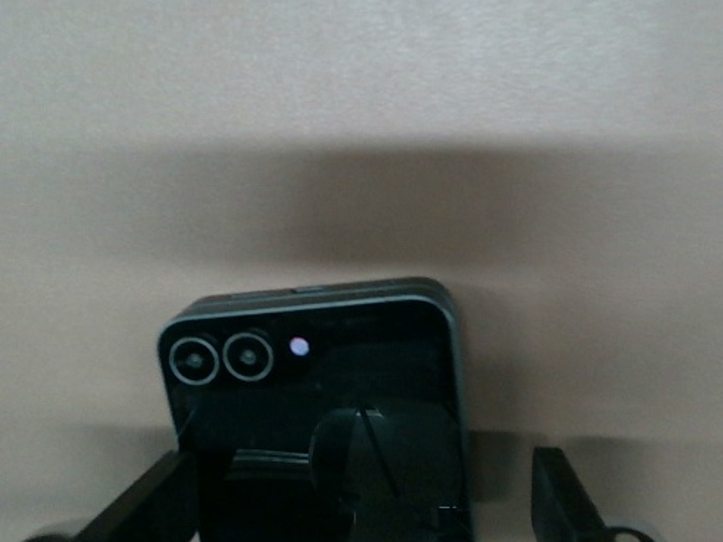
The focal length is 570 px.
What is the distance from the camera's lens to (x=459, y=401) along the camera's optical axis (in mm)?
134

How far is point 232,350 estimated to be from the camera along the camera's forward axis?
136 millimetres

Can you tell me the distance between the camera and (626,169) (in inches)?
5.00

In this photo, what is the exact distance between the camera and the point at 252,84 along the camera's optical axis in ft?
0.434

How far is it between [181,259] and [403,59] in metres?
0.073

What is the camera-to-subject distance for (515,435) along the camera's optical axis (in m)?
0.149

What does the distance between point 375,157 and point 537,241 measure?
4.4cm

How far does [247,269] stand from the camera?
0.145 metres

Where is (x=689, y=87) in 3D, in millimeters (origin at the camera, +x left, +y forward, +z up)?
(-74, 121, 41)

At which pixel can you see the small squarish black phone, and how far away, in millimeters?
(316, 385), 137 millimeters

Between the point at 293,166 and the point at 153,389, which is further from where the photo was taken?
the point at 153,389

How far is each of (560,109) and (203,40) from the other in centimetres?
8.3

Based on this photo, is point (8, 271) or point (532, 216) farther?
point (8, 271)

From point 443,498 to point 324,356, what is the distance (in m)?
0.046

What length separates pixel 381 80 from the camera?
5.06 inches

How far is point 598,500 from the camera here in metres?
0.151

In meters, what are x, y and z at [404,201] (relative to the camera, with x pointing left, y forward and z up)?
(-0.011, 0.136, 0.017)
